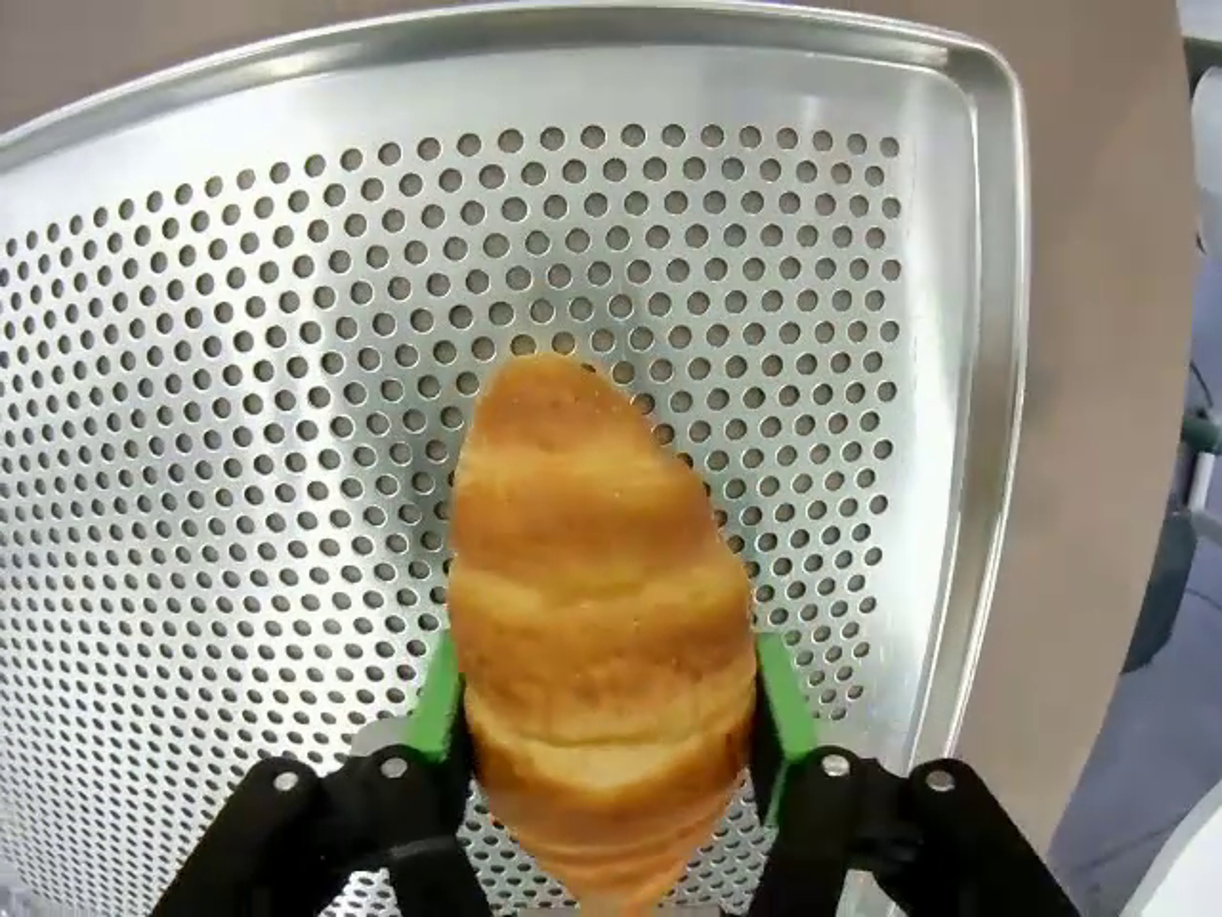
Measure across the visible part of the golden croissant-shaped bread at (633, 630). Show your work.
Actual size ≈ 5.1 cm
Endpoints: (455, 643), (749, 622)
Apparent size = √((749 − 455)² + (643 − 622)²) = 295 px
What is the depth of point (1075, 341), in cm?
15.0
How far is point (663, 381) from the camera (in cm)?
14.4
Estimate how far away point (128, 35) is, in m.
0.11
